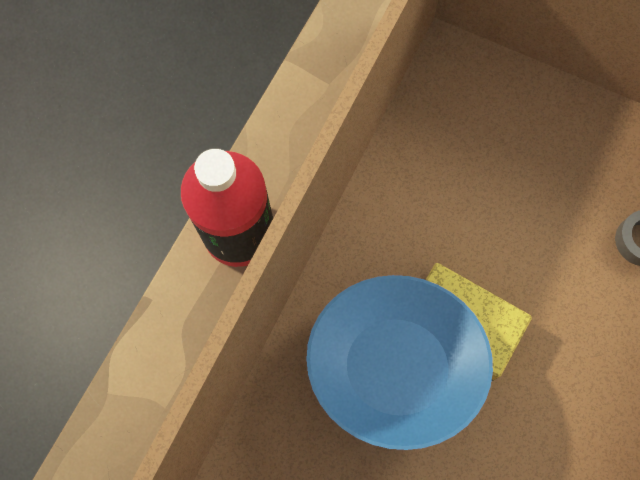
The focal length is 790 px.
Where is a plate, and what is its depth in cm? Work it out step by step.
Location: (399, 362)
Opposite edges: (307, 362), (492, 362)
Size in pixels = 492 - 307 = 185 px
Actual size ≈ 15.2 cm
Depth = focal length × actual size / size in pixels = 790 × 15.2 / 185 = 64.9 cm
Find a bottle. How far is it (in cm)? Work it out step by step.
Location: (227, 205)
Opposite edges: (194, 224), (265, 188)
Size in pixels = √((265 - 194)² + (224 - 188)²) = 80 px
Actual size ≈ 6.4 cm
Depth = focal length × actual size / size in pixels = 790 × 6.4 / 80 = 63.2 cm
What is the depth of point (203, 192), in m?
0.617
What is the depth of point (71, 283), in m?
1.549
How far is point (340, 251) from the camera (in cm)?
74.4
